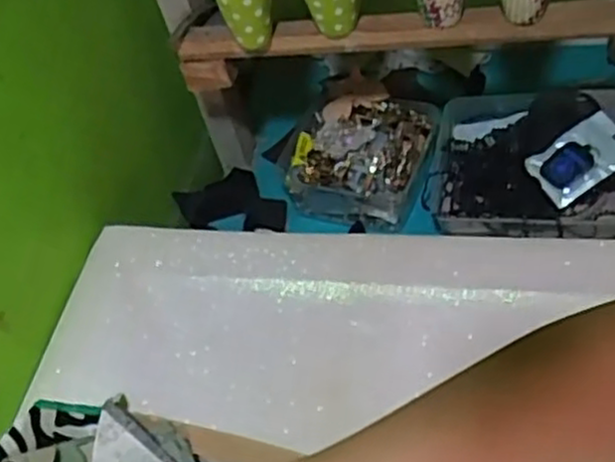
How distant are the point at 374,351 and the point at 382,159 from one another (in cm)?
29.0

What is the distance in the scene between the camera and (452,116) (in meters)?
0.88

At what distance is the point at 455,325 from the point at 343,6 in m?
0.30

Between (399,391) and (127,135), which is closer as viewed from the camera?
(399,391)

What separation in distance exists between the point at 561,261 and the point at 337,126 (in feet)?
1.15

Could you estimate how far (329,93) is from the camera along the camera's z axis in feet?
2.97

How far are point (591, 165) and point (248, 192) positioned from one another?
38.5 centimetres

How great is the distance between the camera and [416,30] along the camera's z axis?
2.247ft

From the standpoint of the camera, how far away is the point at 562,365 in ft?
1.17

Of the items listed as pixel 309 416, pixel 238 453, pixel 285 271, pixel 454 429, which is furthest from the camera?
pixel 285 271

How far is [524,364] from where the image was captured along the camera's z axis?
370mm

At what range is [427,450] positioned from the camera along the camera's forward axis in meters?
0.35

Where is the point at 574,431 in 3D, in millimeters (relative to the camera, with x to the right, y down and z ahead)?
(123, 92, 355)

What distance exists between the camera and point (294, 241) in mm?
682

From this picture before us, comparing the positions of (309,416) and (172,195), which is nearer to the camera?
(309,416)

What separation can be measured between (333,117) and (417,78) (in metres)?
0.18

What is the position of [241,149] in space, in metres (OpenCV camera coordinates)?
(-0.083, -0.104, 0.947)

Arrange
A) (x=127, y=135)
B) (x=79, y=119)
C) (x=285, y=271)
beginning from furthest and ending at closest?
(x=127, y=135) > (x=79, y=119) > (x=285, y=271)

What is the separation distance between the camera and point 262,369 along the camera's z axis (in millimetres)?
622

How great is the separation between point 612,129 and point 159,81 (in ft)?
1.67

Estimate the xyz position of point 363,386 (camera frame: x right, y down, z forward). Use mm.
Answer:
(44, 124, 607)

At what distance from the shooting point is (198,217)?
896 millimetres
